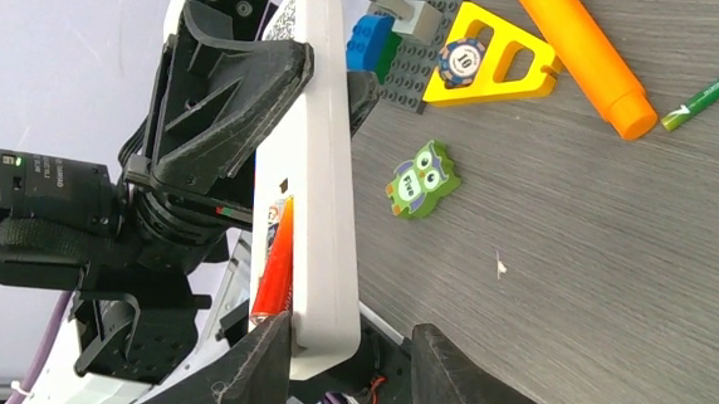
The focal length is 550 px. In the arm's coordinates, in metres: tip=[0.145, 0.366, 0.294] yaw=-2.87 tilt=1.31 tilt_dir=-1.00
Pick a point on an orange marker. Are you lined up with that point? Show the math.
Orange marker: pixel (598, 69)
Going straight down, the gripper lands at: (348, 333)
Gap right in the picture ≈ -0.016 m (measured in the arm's xy plane; from this camera angle, the point appears right of the landing spot)
Gap up in the picture ≈ 0.215 m
Picture right, in the arm's axes = (cos(yaw), sin(yaw)) = (cos(-2.87), sin(-2.87)) = (-0.963, -0.268)
Picture up, in the arm's axes = (-sin(yaw), cos(yaw)) = (0.268, -0.963)
Move = gap right * picture right + gap up * picture up = -0.016 * (-0.963, -0.268) + 0.215 * (0.268, -0.963) = (0.073, -0.203) m
Target = tip + move = (0.145, 0.366) + (0.073, -0.203) = (0.218, 0.163) m
Length of the move = sqrt(0.073^2 + (-0.203)^2) = 0.216 m
Lined up (within 0.02 m)? 0.216 >= 0.02, so no
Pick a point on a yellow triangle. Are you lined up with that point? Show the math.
Yellow triangle: pixel (510, 40)
Going straight down, the gripper lands at: (348, 333)
Gap right in the picture ≈ -0.085 m (measured in the arm's xy plane; from this camera angle, the point appears right of the landing spot)
Gap up in the picture ≈ 0.287 m
Picture right, in the arm's axes = (cos(yaw), sin(yaw)) = (cos(-2.87), sin(-2.87)) = (-0.963, -0.268)
Picture up, in the arm's axes = (-sin(yaw), cos(yaw)) = (0.268, -0.963)
Move = gap right * picture right + gap up * picture up = -0.085 * (-0.963, -0.268) + 0.287 * (0.268, -0.963) = (0.159, -0.254) m
Target = tip + move = (0.145, 0.366) + (0.159, -0.254) = (0.304, 0.112) m
Length of the move = sqrt(0.159^2 + (-0.254)^2) = 0.300 m
Lined up (within 0.02 m)? 0.300 >= 0.02, so no
